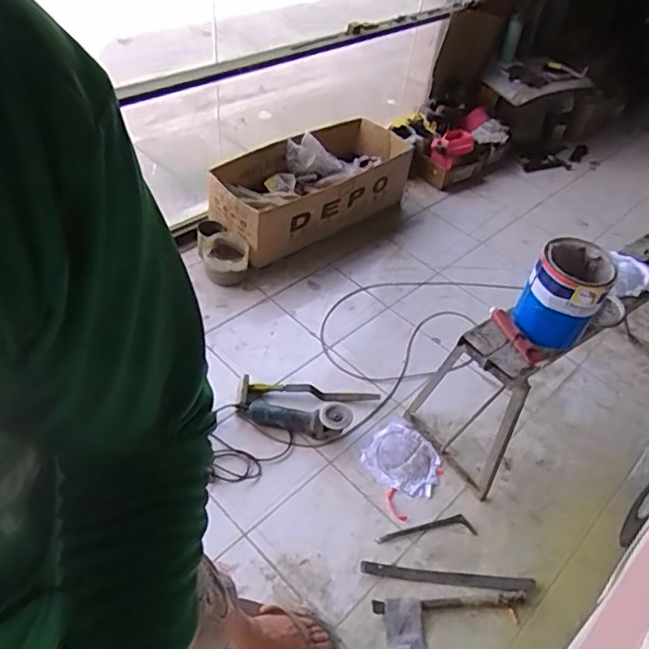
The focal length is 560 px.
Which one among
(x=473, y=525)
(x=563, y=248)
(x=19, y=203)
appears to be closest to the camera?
(x=19, y=203)

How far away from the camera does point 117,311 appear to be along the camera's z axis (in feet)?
0.824

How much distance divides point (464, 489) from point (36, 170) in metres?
1.591

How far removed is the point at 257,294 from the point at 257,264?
0.139m

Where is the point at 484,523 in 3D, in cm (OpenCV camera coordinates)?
(43.7, 54.2, 153.7)

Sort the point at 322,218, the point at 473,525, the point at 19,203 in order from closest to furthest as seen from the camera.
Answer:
the point at 19,203 < the point at 473,525 < the point at 322,218

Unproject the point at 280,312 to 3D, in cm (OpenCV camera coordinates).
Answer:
(-16.7, -4.7, 212.1)

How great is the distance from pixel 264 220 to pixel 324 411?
3.010 ft

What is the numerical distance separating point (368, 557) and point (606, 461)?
2.767ft

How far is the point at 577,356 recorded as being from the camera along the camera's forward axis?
204.1cm

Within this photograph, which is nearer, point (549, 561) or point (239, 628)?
point (239, 628)

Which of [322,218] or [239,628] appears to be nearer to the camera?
[239,628]

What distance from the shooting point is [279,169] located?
8.091 feet

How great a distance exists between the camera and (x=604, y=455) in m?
1.777

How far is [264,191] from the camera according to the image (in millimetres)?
2392

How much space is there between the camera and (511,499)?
1.601 m

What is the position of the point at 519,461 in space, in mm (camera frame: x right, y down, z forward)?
(592, 416, 1716)

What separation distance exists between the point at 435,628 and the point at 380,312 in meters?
1.112

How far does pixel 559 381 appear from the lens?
1952 millimetres

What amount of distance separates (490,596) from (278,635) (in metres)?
0.544

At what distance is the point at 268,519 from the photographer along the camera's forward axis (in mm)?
1485

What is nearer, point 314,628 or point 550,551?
point 314,628

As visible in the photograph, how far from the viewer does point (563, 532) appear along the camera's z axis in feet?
5.027
